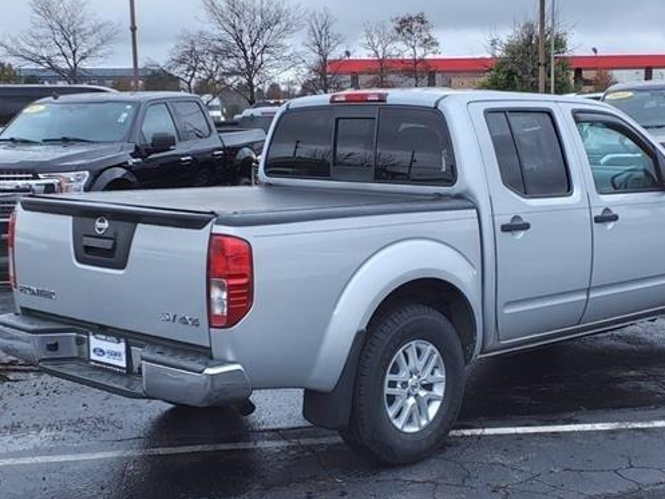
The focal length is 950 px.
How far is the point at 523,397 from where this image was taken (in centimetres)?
618

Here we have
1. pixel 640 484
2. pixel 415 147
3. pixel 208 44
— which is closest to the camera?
pixel 640 484

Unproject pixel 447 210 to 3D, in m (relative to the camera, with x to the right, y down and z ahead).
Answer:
(0.61, -0.21, 5.04)

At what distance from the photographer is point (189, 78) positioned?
125 feet

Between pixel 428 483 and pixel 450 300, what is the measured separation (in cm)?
103

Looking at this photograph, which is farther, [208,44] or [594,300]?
[208,44]

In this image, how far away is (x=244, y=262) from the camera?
416 centimetres

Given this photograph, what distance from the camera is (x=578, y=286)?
5776 mm

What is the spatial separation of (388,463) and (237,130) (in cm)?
1021

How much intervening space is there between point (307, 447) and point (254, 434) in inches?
15.7

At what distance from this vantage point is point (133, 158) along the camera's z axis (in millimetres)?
10859

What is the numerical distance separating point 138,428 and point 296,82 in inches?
1404

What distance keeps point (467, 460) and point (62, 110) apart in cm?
822

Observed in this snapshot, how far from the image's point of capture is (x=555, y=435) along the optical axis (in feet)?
17.8

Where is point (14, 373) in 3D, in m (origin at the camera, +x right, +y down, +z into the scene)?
(-2.34, 0.91, 7.03)

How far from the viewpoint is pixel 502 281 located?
5.32 metres

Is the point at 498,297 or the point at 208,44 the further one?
the point at 208,44

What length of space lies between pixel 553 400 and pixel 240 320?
2.72 meters

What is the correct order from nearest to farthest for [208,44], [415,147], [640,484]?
[640,484] → [415,147] → [208,44]

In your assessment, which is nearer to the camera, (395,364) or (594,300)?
(395,364)

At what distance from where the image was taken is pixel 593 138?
6305 mm

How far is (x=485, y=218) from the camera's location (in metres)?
5.22

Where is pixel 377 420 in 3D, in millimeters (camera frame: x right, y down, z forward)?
(228, 860, 4752)
